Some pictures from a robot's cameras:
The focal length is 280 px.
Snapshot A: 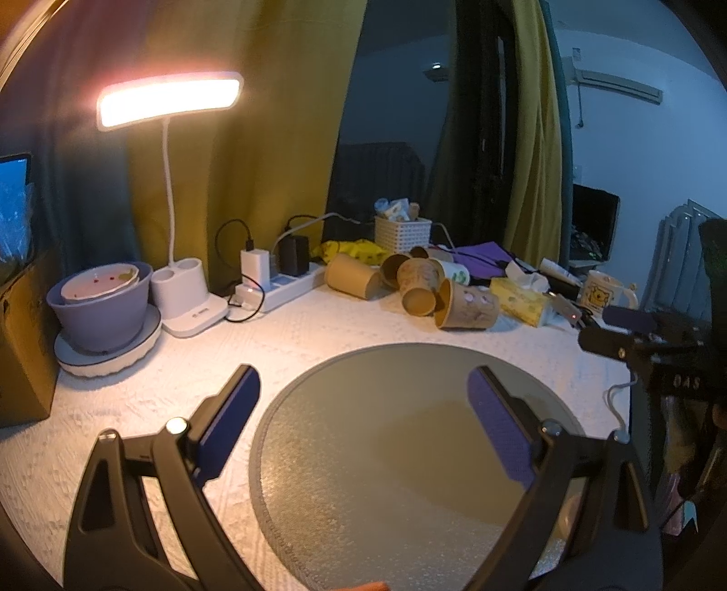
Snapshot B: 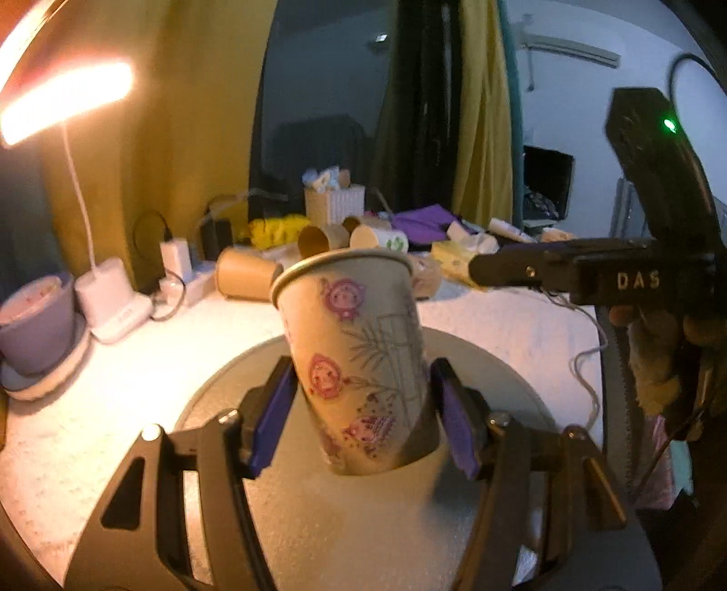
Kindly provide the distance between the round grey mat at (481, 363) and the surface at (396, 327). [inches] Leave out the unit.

8.2

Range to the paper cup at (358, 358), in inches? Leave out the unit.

3.7

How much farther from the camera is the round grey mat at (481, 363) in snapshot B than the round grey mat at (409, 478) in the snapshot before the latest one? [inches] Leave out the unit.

3.3

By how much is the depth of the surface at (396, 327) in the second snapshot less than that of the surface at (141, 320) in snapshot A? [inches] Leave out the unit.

7.1

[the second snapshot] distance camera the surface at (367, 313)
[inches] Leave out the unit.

3.9

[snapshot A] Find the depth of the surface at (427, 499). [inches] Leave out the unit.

6.5

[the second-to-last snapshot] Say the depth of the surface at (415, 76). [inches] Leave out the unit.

30.1

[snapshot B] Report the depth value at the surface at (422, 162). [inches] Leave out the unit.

43.3

